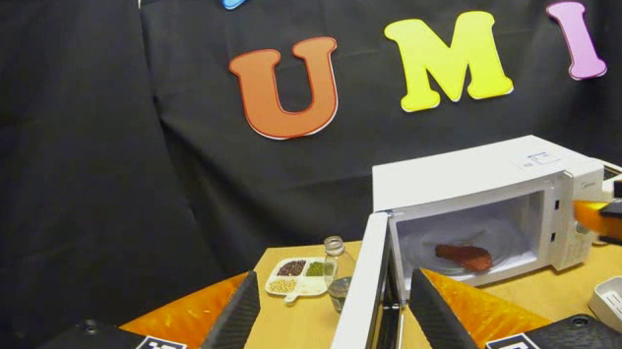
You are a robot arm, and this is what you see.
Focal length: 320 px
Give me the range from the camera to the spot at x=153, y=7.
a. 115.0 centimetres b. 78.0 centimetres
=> b. 78.0 centimetres
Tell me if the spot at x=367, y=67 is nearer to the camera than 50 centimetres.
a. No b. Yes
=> a. No
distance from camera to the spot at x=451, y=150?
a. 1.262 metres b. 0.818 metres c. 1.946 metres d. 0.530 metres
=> b. 0.818 metres
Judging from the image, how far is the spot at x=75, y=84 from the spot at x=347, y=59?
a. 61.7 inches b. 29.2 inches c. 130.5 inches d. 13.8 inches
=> b. 29.2 inches
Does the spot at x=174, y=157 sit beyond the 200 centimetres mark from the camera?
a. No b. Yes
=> a. No
